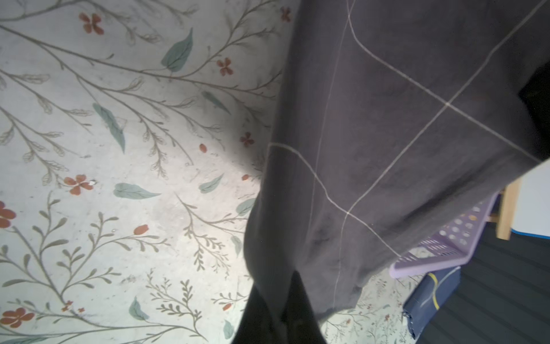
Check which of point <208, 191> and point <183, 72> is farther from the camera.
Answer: Point <208, 191>
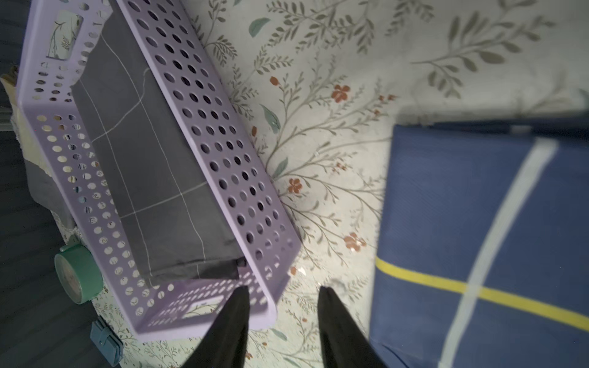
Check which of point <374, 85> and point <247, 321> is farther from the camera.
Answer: Point <374, 85>
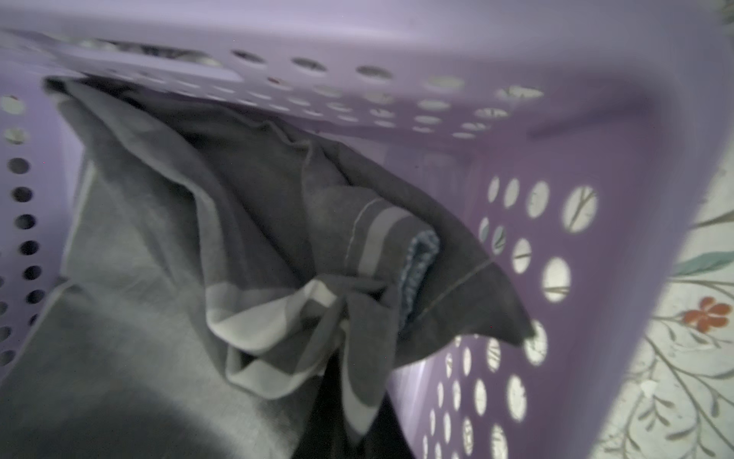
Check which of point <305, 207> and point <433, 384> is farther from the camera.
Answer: Point <433, 384>
